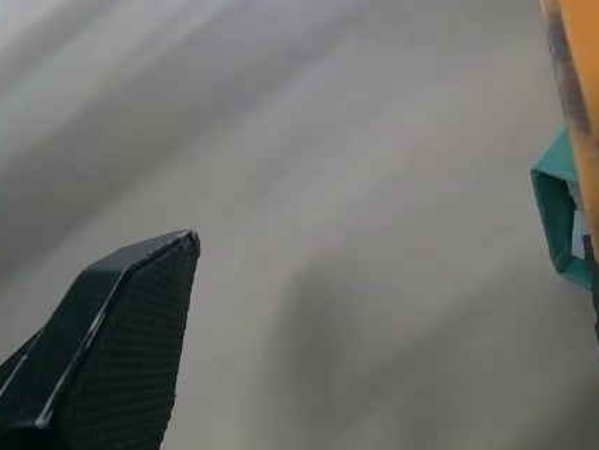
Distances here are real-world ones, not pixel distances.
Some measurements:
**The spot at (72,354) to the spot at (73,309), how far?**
about 0.3 inches

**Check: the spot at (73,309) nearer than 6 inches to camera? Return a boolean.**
true

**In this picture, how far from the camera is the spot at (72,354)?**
about 2.5 inches

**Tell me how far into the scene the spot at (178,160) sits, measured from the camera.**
about 7.2 inches

